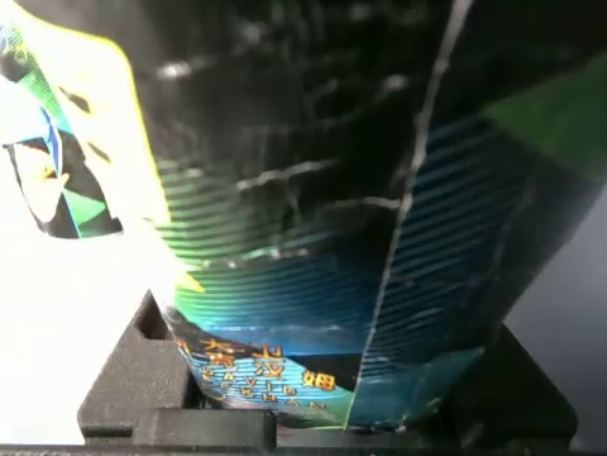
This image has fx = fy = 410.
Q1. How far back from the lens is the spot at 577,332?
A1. About 22.2 centimetres.

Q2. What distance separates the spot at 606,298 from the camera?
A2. About 23.3 centimetres.

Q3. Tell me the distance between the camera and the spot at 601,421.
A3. About 19.4 centimetres.

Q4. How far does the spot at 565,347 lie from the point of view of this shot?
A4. About 21.7 centimetres.

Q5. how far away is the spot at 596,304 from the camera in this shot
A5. About 23.1 centimetres.

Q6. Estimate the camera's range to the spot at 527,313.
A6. About 22.9 centimetres.

